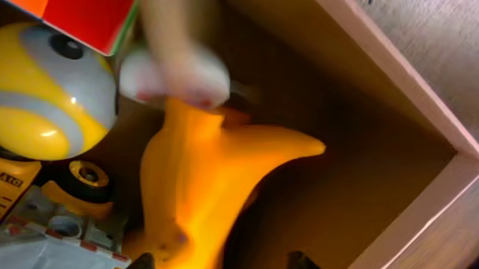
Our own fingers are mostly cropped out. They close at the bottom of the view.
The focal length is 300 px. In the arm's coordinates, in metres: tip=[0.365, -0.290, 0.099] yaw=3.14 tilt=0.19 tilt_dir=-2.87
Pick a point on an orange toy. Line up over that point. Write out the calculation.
Orange toy: at (208, 162)
Spot straight below the gripper: (205, 200)
Error right in the image: about 0.002 m
Error up in the image: about 0.017 m
Image right, in the arm's axes = (cos(yaw), sin(yaw)) = (cos(3.14), sin(3.14)) = (-1.000, 0.002)
Image up, in the arm's axes = (-sin(yaw), cos(yaw)) = (-0.002, -1.000)
Move = error right * image right + error up * image up = 0.002 * (-1.000, 0.002) + 0.017 * (-0.002, -1.000) = (-0.002, -0.017) m
Goal = tip + move = (0.365, -0.290) + (-0.002, -0.017) = (0.363, -0.307) m
Length of the move = sqrt((-0.002)^2 + (-0.017)^2) = 0.017 m
Lined up before the move (within 0.02 m)? 0.017 < 0.02, so yes
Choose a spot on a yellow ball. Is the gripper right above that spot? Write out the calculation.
Yellow ball: at (38, 84)
Spot straight below the gripper: (205, 200)
Error right in the image: about -0.060 m
Error up in the image: about 0.052 m
Image right, in the arm's axes = (cos(yaw), sin(yaw)) = (cos(3.14), sin(3.14)) = (-1.000, 0.002)
Image up, in the arm's axes = (-sin(yaw), cos(yaw)) = (-0.002, -1.000)
Move = error right * image right + error up * image up = -0.060 * (-1.000, 0.002) + 0.052 * (-0.002, -1.000) = (0.060, -0.052) m
Goal = tip + move = (0.365, -0.290) + (0.060, -0.052) = (0.425, -0.342) m
Length of the move = sqrt(0.060^2 + (-0.052)^2) = 0.079 m
Lined up (within 0.02 m)? 0.079 >= 0.02, so no
